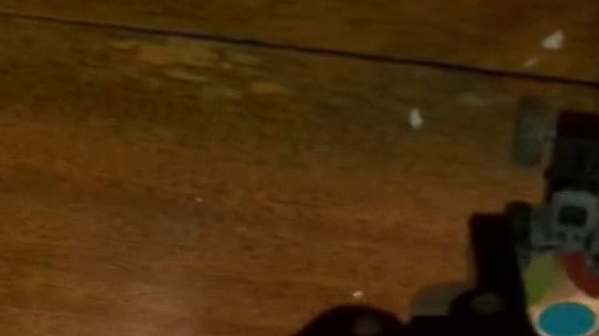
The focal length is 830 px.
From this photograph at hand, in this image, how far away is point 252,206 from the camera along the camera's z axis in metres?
0.240

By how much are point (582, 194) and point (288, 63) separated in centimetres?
8.6

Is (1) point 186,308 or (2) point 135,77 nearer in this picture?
(2) point 135,77

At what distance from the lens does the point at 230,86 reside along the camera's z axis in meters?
0.212

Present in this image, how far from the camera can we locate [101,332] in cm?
29.4

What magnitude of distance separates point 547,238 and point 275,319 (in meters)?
0.135

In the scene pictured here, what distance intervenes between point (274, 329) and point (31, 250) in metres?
0.079

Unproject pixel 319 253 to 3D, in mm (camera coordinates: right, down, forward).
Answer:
(6, 26, 249)

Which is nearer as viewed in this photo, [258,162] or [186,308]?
[258,162]

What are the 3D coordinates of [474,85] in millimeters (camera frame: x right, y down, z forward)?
(42, -20, 199)

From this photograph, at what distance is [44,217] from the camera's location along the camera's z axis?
25.8cm

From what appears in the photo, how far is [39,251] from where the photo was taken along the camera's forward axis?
0.885ft

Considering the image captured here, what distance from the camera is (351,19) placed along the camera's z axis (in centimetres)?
19.3

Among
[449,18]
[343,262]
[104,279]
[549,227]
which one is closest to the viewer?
[549,227]

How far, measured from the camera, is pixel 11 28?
0.213 metres

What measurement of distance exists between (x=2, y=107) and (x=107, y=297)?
0.078 m

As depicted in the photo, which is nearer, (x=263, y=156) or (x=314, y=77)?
(x=314, y=77)

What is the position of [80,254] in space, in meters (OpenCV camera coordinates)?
(-0.066, 0.027, 0.267)

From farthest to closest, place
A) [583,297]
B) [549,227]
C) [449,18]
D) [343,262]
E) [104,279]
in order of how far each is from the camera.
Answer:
[104,279] > [343,262] > [583,297] > [449,18] > [549,227]

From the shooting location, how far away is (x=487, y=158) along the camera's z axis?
8.39 inches

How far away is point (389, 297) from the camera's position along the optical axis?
25.7 centimetres

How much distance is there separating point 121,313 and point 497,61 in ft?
0.517

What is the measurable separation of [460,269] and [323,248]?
0.135ft
